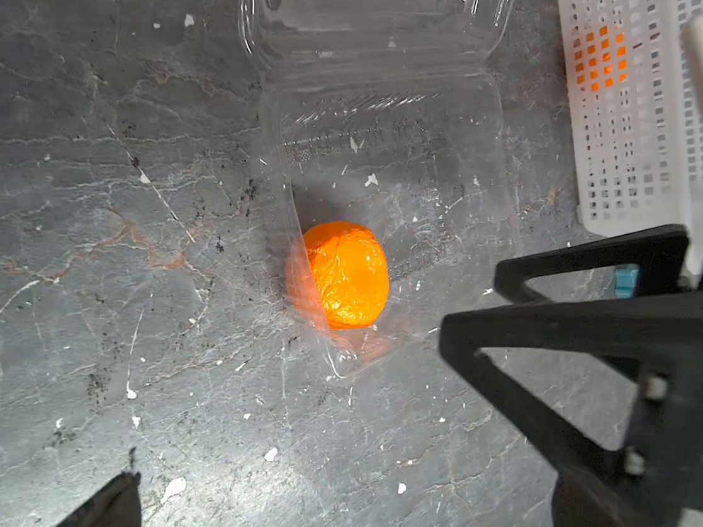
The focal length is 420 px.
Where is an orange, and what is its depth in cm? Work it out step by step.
Position in the image: (346, 256)
Edges: (335, 221), (367, 326)
Span in the image = √((367 − 335)² + (326 − 221)²) = 110 px
Actual span ≈ 5.6 cm
Distance = focal length × actual span ÷ span in the image = 420 × 5.6 ÷ 110 = 21.4 cm
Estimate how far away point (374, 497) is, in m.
0.285
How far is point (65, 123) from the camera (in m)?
0.180
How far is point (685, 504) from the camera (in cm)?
11.0
